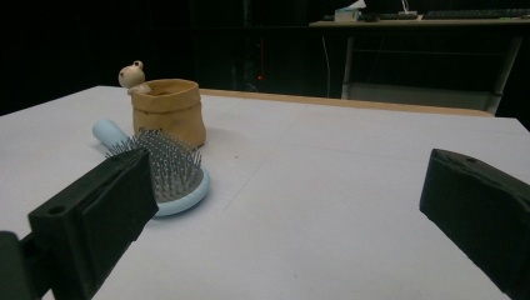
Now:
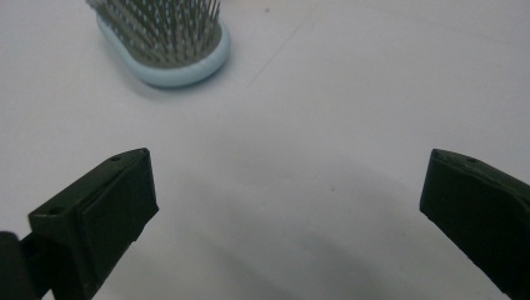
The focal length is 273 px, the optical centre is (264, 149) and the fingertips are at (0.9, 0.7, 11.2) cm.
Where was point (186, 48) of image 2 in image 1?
[178, 186]
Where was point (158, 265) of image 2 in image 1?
out of view
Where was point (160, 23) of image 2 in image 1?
[160, 171]
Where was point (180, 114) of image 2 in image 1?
[173, 235]
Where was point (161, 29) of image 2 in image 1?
[161, 175]
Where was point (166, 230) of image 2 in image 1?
out of view
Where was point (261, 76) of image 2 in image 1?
[235, 201]
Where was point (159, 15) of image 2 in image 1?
[160, 167]
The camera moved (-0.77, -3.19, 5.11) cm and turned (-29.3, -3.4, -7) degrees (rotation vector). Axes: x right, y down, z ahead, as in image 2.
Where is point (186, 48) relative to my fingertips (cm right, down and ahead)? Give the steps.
Match in image 1: (178, 186)
Lens distortion: small
Without the rotation = (178, 186) rotated by (29.3, 3.4, 7) degrees = (195, 31)
Parallax in y = 31 - 48 = -17 px
Pixels from centre = 31 - 149 = -118 px
Depth = (focal length × move down - pixels from centre × move ahead) / parallax = (273 × (-3.19) - (-118) × 5.11) / (-17) = (-870.87 - (-602.98)) / (-17) = -267.89 / (-17) = 15.8 cm
Right of the camera = (x - centre x) × depth / focal length = (186 - 264) × 15.8 / 273 = -4.5 cm
Down from the camera = (y - centre y) × depth / focal length = (48 - 149) × 15.8 / 273 = -5.8 cm
Offset = (right, down, depth) - fingertips = (-4.5, -5.8, 15.8) - (0.9, 0.7, 11.2) = (-5.4, -6.5, 4.6) cm
Between the fingers? no
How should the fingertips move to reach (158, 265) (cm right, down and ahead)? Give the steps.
Match in image 1: out of view, so can't triangulate
Depth ≈ 11.9 cm
Right of the camera = (x - centre x) × depth / focal length = (158 - 264) × 11.9 / 273 = -4.6 cm
Down from the camera = (y - centre y) × depth / focal length = (265 - 149) × 11.9 / 273 = 5.1 cm
Offset = (right, down, depth) - fingertips = (-4.6, 5.1, 11.9) - (0.9, 0.7, 11.2) = (-5.5, 4.4, 0.7) cm
Between the fingers? no
